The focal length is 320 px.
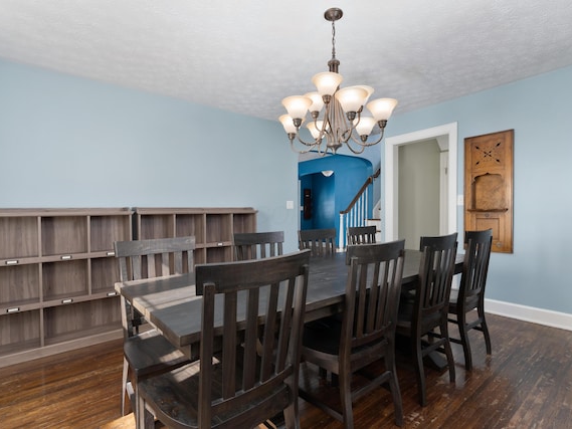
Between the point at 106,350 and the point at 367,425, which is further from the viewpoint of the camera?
the point at 106,350

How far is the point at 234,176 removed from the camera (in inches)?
159

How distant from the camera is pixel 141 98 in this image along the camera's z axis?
10.9 feet

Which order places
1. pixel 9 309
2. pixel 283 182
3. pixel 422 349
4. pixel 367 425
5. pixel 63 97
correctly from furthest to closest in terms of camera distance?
pixel 283 182 → pixel 63 97 → pixel 9 309 → pixel 422 349 → pixel 367 425

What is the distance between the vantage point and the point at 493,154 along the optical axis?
331cm

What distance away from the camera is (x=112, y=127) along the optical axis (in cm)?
317

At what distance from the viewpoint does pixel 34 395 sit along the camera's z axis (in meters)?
2.05

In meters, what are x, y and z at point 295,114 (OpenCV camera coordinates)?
(0.06, -0.67, 2.11)

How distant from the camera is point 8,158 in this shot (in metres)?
2.72

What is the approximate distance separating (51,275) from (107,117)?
153 cm

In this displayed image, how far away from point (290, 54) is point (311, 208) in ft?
24.9

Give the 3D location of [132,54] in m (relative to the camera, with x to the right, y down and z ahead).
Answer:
(-1.21, -1.27, 2.57)

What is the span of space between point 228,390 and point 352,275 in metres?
0.67

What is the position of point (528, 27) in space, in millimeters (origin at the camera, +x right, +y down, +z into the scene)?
(1671, -1288, 2113)

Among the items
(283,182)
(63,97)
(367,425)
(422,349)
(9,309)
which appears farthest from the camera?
(283,182)

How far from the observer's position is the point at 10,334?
2680mm

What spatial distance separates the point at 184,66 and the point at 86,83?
1.01 m

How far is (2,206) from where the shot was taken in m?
2.68

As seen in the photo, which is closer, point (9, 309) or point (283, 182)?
point (9, 309)

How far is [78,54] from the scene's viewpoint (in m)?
2.56

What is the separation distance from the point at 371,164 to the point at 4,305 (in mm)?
6112

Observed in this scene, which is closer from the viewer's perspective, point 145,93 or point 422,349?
point 422,349

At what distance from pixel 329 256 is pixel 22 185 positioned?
2653 millimetres
